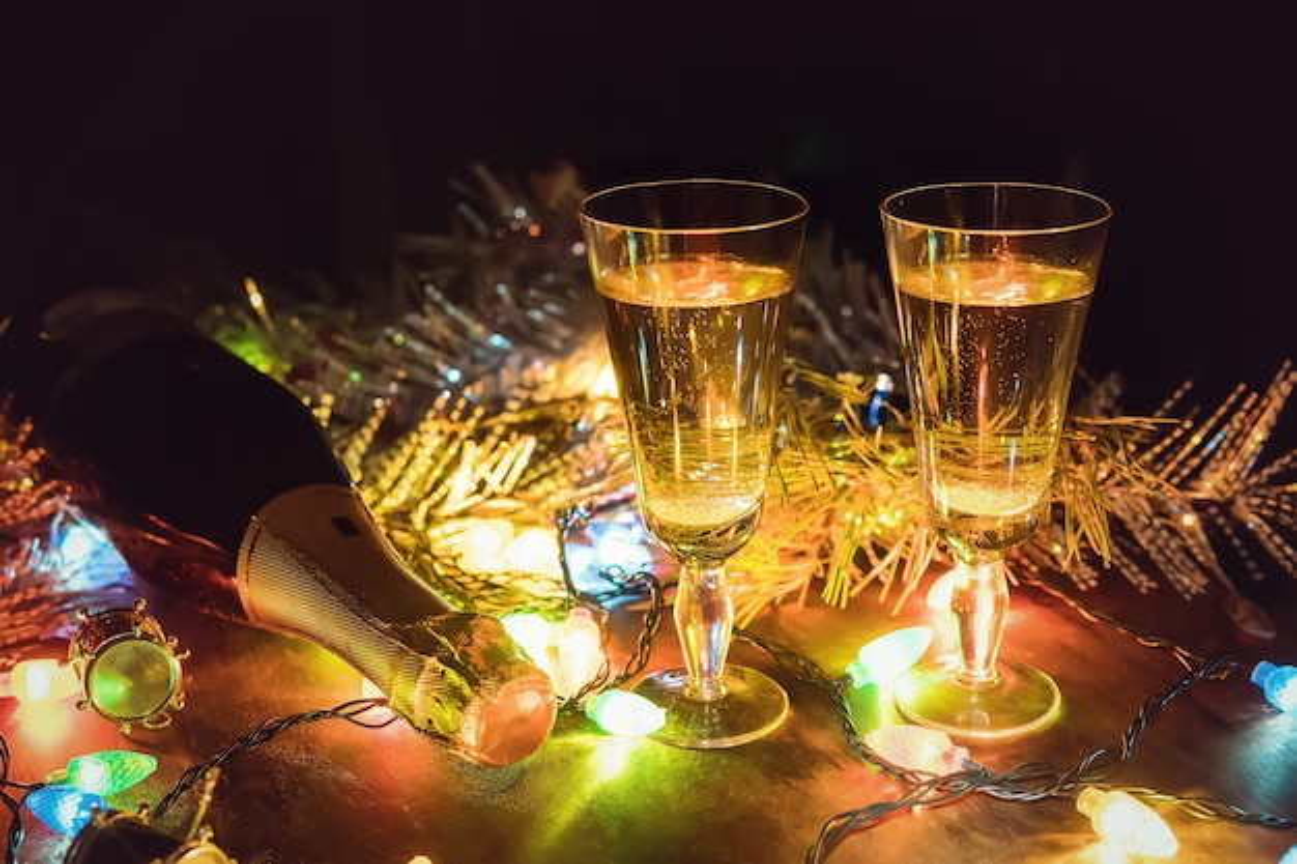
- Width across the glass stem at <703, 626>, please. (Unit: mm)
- Approximately 18mm
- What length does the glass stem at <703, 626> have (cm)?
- Approximately 4.4cm
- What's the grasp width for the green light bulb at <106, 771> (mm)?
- Approximately 13mm
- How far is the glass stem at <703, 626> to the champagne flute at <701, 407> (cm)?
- Approximately 7.6cm
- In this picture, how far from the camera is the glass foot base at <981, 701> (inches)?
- Approximately 28.7in
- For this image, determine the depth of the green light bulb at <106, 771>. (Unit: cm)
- Approximately 69.3cm
